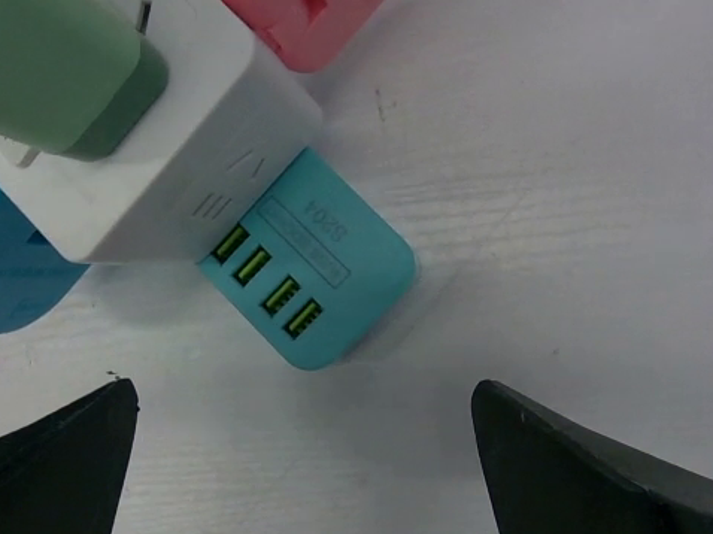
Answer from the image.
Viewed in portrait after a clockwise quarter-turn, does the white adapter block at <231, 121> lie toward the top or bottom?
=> Top.
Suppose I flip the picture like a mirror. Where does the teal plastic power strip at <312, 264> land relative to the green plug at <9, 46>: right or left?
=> Left.
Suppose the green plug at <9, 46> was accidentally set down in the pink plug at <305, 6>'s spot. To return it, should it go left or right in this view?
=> Left.
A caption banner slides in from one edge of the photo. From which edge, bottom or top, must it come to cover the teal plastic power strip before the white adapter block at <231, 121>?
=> Bottom.
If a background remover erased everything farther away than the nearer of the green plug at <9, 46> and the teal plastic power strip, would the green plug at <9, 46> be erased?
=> No.
